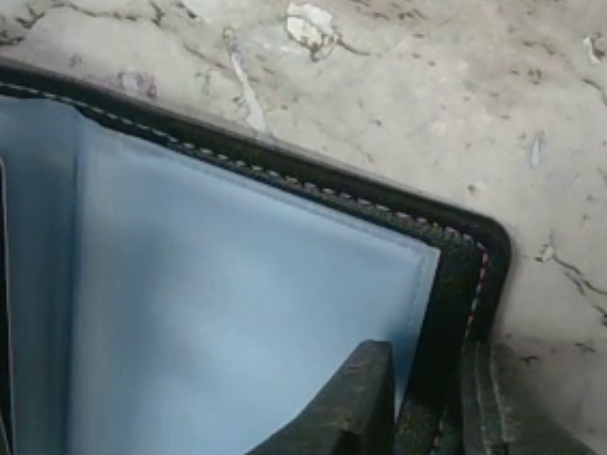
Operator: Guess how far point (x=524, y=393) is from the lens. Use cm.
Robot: Approx. 11.5 cm
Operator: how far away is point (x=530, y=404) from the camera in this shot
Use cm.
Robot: Approx. 11.1 cm
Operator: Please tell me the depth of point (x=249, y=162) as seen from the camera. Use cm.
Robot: Approx. 15.2 cm
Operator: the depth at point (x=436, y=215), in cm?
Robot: Approx. 14.2 cm
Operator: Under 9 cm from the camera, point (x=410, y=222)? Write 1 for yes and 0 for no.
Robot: 0
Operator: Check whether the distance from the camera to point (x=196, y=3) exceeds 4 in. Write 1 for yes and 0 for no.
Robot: 1
